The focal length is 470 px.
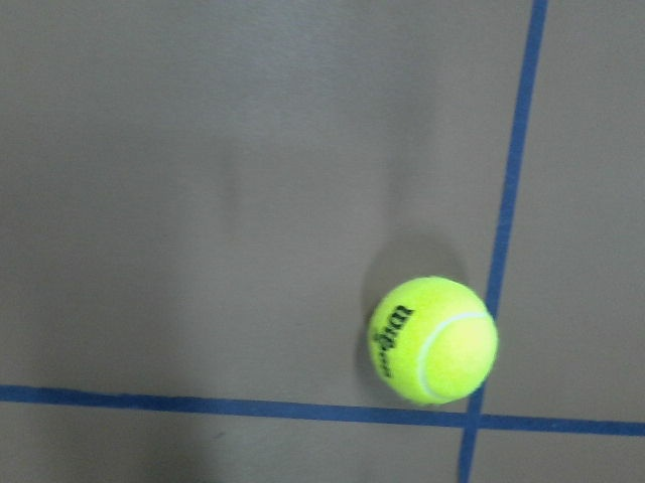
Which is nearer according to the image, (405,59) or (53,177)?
(53,177)

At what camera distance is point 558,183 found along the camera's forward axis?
0.288 metres

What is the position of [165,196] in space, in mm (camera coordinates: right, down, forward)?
(-87, -24, 257)

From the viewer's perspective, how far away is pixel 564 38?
28.1 centimetres

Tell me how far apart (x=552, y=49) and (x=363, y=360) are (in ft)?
0.722

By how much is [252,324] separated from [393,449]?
0.118 m

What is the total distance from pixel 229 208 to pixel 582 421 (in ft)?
0.869

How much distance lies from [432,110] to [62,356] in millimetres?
252

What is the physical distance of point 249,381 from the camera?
0.272 meters

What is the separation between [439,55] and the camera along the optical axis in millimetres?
271

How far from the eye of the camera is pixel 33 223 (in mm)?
249

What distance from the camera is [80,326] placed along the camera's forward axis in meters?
0.256

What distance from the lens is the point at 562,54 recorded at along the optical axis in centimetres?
28.1

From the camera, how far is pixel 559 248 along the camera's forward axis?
0.291 metres

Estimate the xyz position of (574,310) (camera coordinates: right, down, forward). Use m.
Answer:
(0.161, 0.045, 0.296)

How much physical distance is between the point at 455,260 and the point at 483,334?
0.066m

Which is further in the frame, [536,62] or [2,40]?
[536,62]

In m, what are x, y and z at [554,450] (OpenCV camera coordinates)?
(0.152, 0.138, 0.303)

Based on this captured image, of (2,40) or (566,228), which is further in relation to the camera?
(566,228)

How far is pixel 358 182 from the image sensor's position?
0.271 m

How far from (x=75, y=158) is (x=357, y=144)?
0.154 metres
